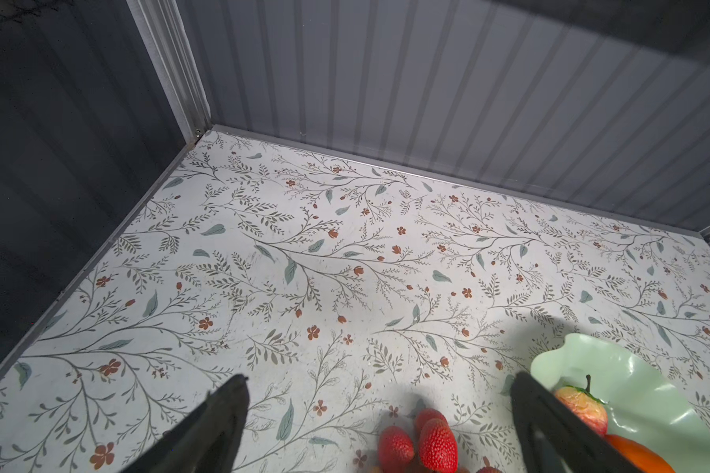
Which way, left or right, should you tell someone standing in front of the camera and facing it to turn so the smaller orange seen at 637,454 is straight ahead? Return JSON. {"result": "left"}
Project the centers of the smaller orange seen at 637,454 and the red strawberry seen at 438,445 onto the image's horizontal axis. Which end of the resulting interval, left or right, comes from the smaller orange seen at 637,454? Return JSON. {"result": "right"}
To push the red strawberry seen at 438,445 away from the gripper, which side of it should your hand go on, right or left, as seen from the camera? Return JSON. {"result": "left"}
